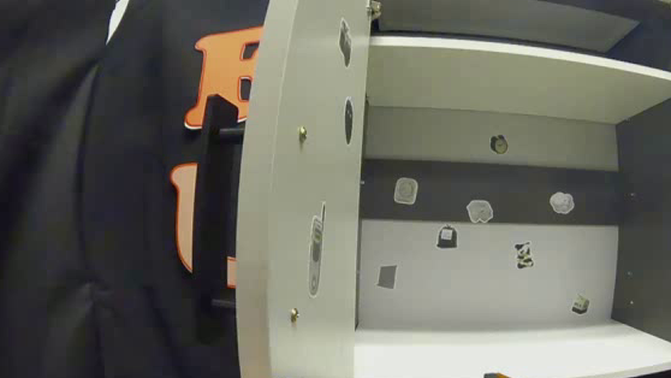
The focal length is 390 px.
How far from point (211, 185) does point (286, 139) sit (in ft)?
0.199

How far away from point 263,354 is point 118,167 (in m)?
0.983

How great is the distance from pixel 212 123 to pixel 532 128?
711 millimetres

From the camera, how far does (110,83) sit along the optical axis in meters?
0.984

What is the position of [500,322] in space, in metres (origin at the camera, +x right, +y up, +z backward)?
(0.326, -0.304, -0.676)

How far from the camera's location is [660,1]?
397mm

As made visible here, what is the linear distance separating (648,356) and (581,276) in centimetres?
32.0

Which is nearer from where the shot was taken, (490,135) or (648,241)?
(648,241)

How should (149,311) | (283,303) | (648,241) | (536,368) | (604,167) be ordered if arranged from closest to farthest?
(283,303) < (536,368) < (648,241) < (604,167) < (149,311)

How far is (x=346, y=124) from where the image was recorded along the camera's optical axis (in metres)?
0.339

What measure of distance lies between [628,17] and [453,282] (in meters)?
0.688

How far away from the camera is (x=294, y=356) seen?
0.623ft

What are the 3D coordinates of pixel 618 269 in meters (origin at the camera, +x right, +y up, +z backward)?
(0.591, -0.188, -0.633)

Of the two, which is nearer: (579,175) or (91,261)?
(579,175)

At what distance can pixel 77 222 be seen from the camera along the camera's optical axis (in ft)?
2.912

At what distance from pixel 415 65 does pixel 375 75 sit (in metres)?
0.075

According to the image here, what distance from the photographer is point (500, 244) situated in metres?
0.700

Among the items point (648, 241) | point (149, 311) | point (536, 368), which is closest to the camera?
point (536, 368)

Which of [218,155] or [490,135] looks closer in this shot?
[218,155]

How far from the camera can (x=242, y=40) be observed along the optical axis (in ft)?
3.190

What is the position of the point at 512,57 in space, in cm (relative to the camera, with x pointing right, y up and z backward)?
(24.4, 21.8, -47.6)

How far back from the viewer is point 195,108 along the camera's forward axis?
3.146 ft

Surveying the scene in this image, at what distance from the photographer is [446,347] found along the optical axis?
0.541 m
